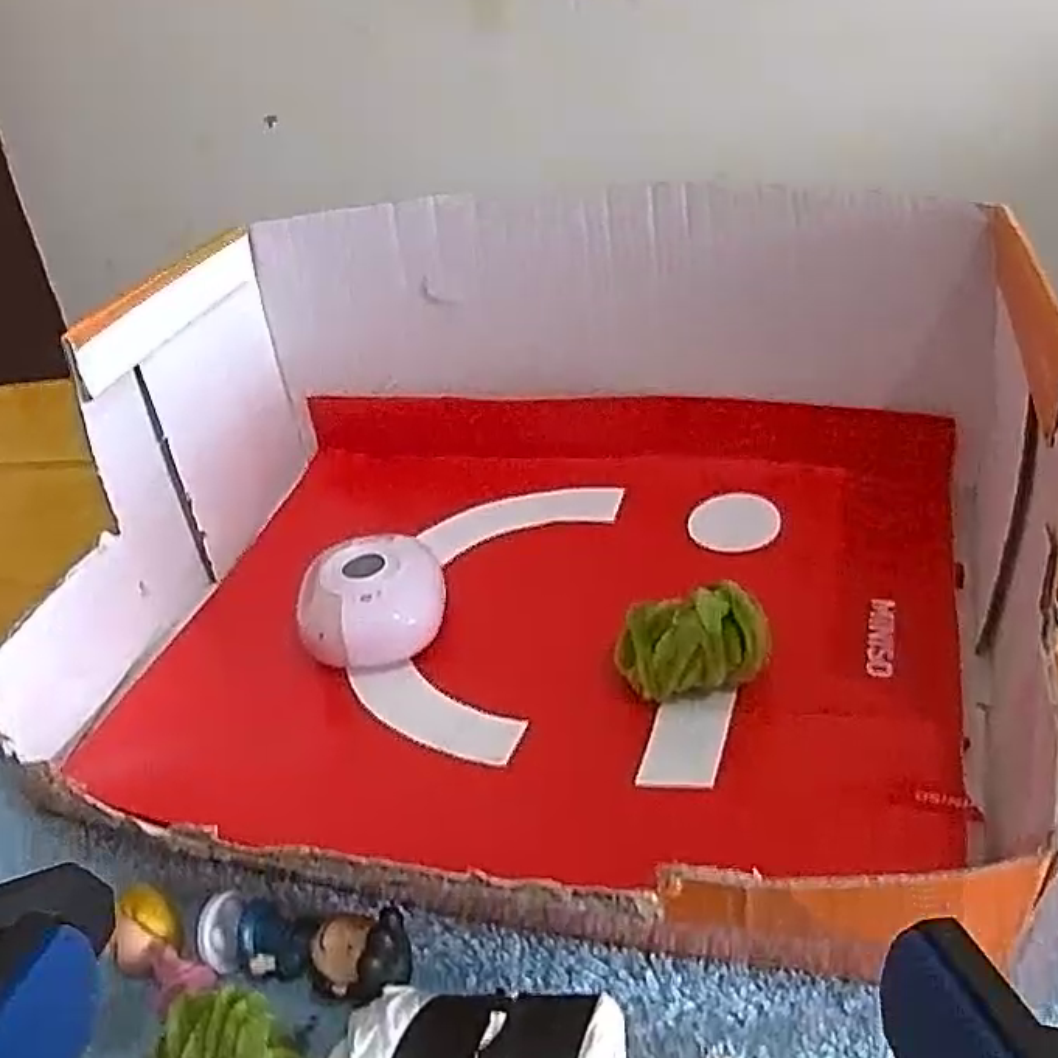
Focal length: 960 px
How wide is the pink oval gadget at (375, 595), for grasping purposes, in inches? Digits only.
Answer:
1.8
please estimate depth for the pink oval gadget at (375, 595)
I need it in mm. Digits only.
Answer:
285
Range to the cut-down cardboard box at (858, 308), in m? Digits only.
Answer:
0.288
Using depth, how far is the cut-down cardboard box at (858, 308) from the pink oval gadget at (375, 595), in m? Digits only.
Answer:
0.185
